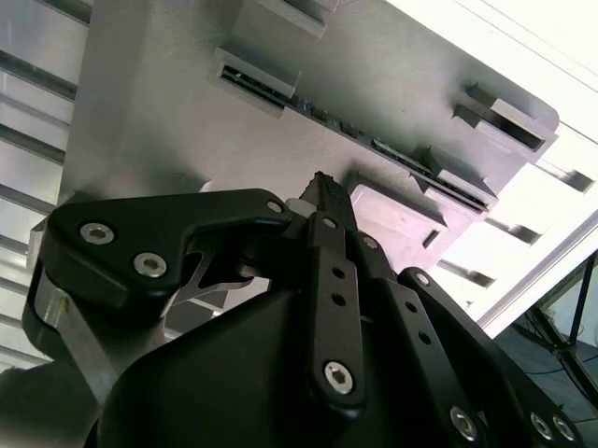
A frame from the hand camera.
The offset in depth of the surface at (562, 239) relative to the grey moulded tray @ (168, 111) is 1.4 inches.
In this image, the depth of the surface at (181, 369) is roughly 2.4 inches.
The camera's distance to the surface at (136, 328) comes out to 3.0 inches.
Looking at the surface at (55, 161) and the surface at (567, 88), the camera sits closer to the surface at (567, 88).
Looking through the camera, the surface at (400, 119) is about 7.1 inches away.
